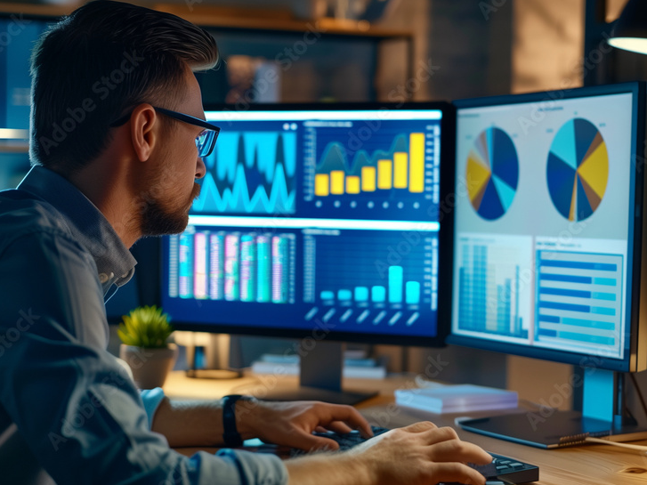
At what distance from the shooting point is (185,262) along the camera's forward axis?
162cm

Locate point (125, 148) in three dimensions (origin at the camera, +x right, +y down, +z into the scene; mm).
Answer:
(-237, -113, 990)

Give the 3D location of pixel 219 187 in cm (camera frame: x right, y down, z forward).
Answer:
(-20, -11, 160)

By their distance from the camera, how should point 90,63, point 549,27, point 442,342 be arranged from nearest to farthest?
point 90,63 < point 442,342 < point 549,27

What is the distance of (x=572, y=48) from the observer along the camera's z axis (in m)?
2.94

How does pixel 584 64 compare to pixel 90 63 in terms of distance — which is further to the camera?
pixel 584 64

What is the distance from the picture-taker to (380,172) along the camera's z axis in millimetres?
1492

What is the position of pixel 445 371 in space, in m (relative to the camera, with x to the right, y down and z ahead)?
(0.44, 0.46, 2.94)

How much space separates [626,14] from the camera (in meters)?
1.22

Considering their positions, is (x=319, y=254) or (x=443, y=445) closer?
(x=443, y=445)

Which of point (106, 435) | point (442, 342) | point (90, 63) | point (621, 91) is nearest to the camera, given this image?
point (106, 435)

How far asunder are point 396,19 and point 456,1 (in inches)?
9.5

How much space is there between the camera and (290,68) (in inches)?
118

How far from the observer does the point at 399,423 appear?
4.43ft

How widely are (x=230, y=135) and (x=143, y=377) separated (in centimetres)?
49

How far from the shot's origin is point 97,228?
3.22 ft

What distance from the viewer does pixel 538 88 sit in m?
2.87

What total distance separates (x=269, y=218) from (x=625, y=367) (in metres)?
0.70

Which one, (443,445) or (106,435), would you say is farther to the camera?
(443,445)

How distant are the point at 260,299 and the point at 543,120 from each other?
0.62 m

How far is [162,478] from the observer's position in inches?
29.6

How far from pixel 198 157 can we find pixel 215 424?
1.27 ft

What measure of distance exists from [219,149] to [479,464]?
84cm
